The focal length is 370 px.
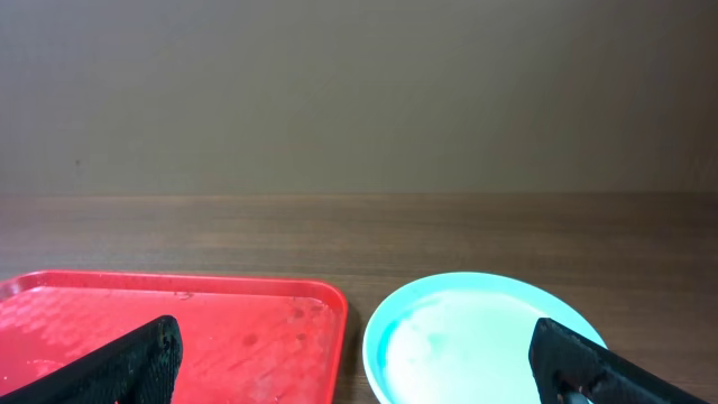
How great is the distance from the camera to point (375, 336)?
0.32 metres

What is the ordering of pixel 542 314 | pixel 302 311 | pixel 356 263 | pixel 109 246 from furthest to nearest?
1. pixel 109 246
2. pixel 356 263
3. pixel 302 311
4. pixel 542 314

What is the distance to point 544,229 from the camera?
496 millimetres

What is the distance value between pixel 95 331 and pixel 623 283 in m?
0.55

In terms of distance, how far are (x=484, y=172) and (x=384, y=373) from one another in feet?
1.31

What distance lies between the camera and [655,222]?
498 mm

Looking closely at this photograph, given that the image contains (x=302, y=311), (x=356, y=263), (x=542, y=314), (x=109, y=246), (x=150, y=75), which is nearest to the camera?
(x=542, y=314)

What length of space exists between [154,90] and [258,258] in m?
0.34

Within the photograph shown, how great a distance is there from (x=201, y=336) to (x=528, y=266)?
0.36 m

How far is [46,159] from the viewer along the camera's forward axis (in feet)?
2.14

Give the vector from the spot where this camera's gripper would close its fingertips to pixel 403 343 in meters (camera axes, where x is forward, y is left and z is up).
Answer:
(0.231, -0.043, -0.094)

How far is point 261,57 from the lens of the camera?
0.55 metres

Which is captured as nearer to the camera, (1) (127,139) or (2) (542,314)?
(2) (542,314)

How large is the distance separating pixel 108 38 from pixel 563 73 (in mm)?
683

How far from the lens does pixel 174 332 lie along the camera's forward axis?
92 mm

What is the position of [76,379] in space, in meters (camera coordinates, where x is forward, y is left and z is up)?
(0.061, 0.048, -0.031)

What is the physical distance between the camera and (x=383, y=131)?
580mm

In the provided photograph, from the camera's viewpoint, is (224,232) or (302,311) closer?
(302,311)

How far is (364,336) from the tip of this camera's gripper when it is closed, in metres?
0.23

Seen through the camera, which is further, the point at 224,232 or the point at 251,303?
the point at 224,232

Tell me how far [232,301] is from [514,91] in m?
0.48

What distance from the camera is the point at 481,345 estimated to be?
0.32 m

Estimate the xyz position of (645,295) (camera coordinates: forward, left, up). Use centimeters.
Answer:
(36.9, -29.7, -9.8)

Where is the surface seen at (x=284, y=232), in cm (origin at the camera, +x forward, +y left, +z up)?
(52.1, 10.2, -4.6)

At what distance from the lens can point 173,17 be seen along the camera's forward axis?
0.53 metres

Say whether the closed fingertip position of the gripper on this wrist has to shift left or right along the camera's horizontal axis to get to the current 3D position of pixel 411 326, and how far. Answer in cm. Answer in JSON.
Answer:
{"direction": "right", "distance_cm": 5.2}

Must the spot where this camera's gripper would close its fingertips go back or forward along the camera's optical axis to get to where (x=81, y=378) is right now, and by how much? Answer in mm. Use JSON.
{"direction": "back", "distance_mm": 33}
